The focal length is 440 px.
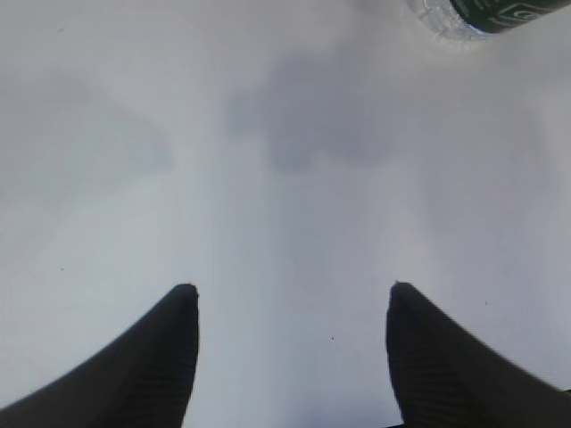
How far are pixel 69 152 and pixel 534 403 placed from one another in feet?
0.741

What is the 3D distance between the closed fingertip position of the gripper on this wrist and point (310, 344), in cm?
15.2

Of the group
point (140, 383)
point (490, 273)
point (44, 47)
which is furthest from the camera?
point (490, 273)

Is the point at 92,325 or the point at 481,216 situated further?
the point at 481,216

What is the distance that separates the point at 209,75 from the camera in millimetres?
236

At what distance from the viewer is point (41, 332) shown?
23.3 centimetres

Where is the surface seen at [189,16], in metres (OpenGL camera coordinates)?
(-0.050, 0.096, -0.232)

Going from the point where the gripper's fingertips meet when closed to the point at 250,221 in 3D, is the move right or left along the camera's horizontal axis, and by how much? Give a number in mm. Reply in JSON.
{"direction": "left", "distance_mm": 22}

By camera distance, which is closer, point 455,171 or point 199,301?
point 199,301

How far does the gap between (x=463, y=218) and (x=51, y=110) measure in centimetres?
24.1

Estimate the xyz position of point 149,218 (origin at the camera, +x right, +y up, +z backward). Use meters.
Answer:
(-0.074, -0.010, -0.238)

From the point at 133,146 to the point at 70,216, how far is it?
4.9 cm

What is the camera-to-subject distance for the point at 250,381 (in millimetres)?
257

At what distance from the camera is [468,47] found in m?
0.263

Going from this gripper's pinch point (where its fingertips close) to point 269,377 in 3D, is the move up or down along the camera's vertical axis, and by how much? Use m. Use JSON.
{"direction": "down", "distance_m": 0.073}

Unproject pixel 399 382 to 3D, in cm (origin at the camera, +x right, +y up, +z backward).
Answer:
(2.8, -4.5, -11.0)

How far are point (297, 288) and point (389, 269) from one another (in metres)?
0.058

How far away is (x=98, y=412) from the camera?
64 mm

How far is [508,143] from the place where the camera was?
274 mm

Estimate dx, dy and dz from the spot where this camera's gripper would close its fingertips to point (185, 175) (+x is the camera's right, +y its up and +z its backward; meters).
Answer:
(-0.057, 0.045, -0.119)

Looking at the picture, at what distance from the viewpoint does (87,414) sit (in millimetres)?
64

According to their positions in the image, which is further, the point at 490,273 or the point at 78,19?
the point at 490,273

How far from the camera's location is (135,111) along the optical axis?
9.11 inches

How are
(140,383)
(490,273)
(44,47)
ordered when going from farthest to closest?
(490,273) → (44,47) → (140,383)

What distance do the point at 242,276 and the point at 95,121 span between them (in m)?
0.114

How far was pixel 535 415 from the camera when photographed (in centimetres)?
6.3

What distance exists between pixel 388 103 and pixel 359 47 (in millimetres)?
36
